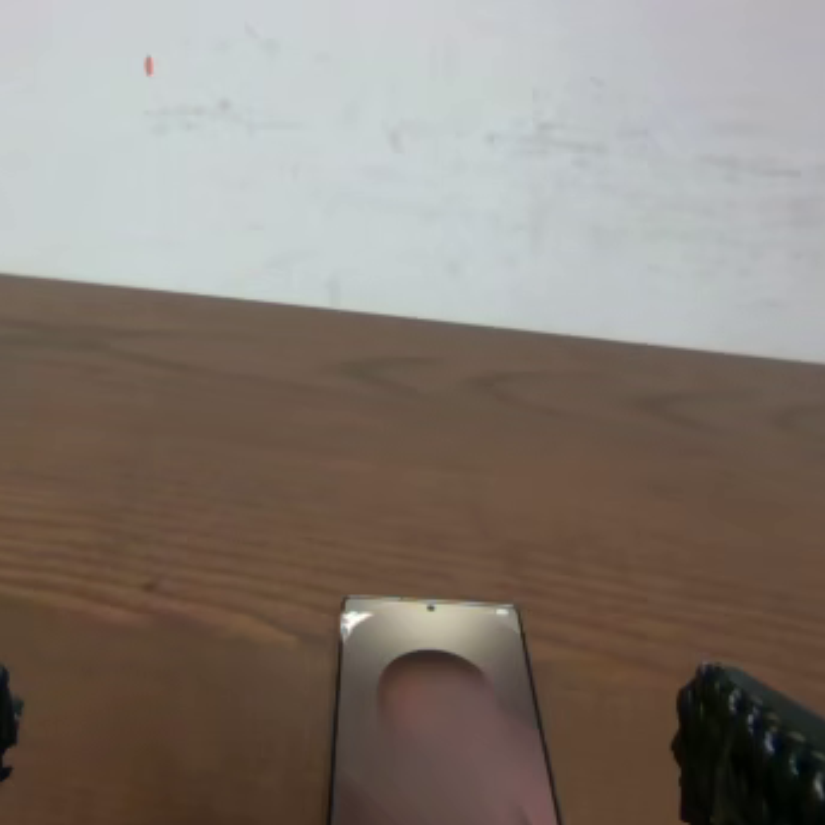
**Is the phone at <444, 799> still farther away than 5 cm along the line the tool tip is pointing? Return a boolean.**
true

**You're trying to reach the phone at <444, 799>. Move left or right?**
right

